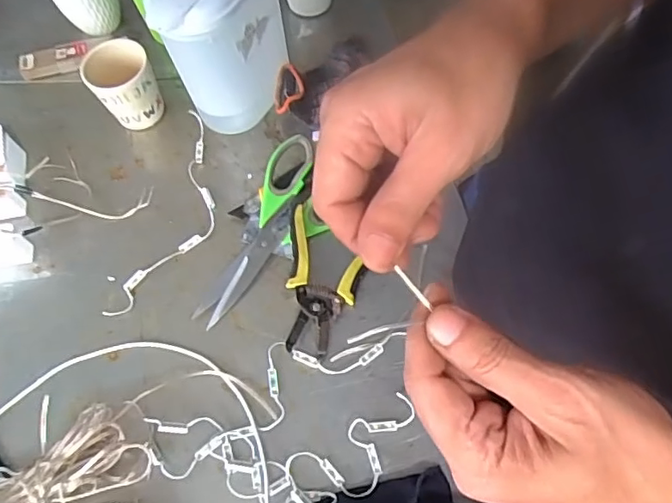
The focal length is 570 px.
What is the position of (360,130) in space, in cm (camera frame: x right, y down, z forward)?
(1.0, -5.0, 23.2)

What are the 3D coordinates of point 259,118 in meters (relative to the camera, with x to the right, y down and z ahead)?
(-0.094, -0.162, 0.684)

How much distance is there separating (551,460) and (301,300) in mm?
378

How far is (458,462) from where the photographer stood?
0.728 feet

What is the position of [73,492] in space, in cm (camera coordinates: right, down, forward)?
(-22.9, 21.0, 50.1)

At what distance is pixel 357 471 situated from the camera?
1.679ft

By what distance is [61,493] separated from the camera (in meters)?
0.50

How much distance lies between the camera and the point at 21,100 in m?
0.74

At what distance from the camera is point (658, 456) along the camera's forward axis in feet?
0.68

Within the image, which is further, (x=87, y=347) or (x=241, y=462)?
(x=87, y=347)

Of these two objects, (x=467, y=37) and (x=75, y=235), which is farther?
(x=75, y=235)

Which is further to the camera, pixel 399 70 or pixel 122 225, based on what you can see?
pixel 122 225

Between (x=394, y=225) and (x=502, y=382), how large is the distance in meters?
0.07

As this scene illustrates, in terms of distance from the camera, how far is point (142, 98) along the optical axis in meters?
0.65

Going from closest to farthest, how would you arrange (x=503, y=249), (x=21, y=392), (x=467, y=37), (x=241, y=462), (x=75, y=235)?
1. (x=467, y=37)
2. (x=503, y=249)
3. (x=241, y=462)
4. (x=21, y=392)
5. (x=75, y=235)

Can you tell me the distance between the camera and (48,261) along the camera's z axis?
2.072ft

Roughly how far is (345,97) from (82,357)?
0.47 meters

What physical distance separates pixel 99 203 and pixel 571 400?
23.31 inches

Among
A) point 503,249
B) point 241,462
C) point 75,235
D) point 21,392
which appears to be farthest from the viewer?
point 75,235

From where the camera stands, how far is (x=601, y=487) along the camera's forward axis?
0.679ft

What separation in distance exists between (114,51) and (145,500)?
0.48 m

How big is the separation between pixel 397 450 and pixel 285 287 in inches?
7.51

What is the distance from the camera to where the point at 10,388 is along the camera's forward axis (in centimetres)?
57.4
